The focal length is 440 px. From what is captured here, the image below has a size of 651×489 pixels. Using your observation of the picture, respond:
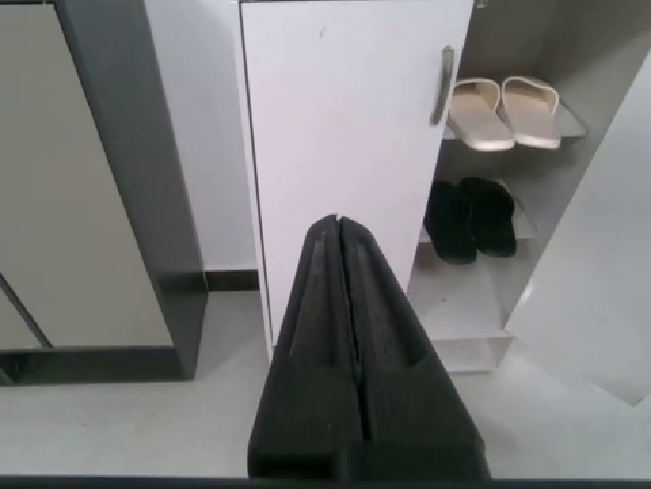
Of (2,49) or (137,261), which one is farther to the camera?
(137,261)

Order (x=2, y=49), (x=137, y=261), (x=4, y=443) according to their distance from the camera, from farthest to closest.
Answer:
(x=4, y=443) > (x=137, y=261) > (x=2, y=49)

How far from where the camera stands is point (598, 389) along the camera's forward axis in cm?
98.2

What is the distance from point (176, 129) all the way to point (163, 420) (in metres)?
0.58

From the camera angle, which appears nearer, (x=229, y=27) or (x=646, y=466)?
(x=229, y=27)

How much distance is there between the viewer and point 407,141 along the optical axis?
575 mm

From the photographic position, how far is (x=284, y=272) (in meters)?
0.72

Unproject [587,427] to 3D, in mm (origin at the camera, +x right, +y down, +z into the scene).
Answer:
(528, 369, 926)

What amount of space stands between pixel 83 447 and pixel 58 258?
0.43m

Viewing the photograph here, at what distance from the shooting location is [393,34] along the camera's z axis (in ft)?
1.57

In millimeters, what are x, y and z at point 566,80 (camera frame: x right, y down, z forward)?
(366, -249, 708)

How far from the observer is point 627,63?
568mm

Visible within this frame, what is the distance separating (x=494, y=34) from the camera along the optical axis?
30.15 inches

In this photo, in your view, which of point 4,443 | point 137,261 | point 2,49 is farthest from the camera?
point 4,443

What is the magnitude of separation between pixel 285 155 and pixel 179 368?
56.0 cm

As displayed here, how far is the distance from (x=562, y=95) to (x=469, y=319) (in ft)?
1.45

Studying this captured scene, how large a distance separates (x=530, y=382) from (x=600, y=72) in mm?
643

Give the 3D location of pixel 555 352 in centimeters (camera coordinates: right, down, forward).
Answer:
(41.9, 19.8, 84.1)

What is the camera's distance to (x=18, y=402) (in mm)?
901

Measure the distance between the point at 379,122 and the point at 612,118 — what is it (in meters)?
0.30

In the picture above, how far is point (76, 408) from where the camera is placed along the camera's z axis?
900mm

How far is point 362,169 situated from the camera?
59.7cm

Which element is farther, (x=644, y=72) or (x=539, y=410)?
(x=539, y=410)
